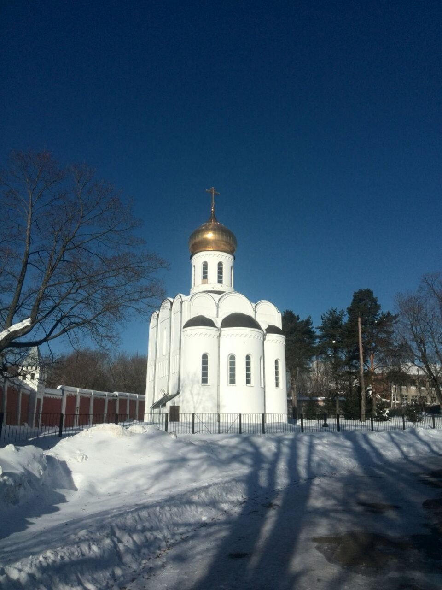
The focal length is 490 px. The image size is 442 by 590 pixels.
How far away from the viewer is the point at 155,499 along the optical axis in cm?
793

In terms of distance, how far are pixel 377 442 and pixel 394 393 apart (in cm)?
4628

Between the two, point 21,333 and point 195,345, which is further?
point 195,345

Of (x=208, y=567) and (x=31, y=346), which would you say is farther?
(x=31, y=346)

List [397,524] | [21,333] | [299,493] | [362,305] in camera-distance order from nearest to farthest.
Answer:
1. [397,524]
2. [299,493]
3. [21,333]
4. [362,305]

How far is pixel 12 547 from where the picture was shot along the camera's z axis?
17.4 ft

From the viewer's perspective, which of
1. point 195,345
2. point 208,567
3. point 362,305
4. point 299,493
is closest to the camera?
point 208,567

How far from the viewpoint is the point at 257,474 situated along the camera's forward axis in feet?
36.8

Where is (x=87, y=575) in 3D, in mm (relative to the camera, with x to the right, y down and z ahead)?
(-1323, 2780, 4816)

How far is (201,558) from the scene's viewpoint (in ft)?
18.6

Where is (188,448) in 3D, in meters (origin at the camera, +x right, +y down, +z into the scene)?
(-0.83, 3.92, 12.38)

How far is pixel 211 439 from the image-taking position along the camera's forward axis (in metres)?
16.1

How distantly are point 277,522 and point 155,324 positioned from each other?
2638cm

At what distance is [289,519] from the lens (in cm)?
757

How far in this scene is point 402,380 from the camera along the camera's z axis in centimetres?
3978

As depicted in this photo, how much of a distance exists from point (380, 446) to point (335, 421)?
13001 millimetres

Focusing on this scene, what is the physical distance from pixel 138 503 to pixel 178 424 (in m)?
14.2

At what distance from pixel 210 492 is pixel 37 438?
7273 millimetres

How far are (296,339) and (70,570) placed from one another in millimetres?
42282

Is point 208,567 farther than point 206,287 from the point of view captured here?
No

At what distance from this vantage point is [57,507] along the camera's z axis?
7.73m

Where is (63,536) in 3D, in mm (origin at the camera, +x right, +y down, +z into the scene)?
(-1812, 2775, 5578)

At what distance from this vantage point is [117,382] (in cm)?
6056
